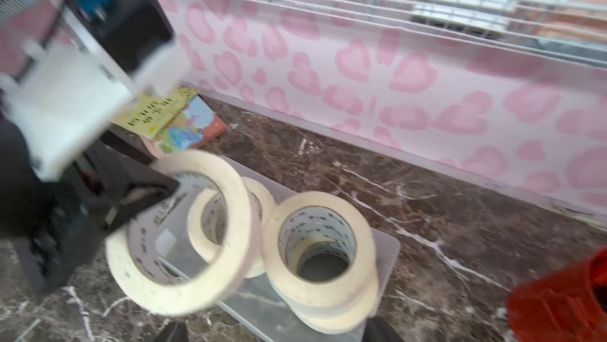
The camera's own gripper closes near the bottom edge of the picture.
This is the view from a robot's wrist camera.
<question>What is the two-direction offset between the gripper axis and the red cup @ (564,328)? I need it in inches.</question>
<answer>Right: 10.9 inches, then down: 5.5 inches</answer>
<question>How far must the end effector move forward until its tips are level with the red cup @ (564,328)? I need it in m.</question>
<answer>0.109 meters</answer>
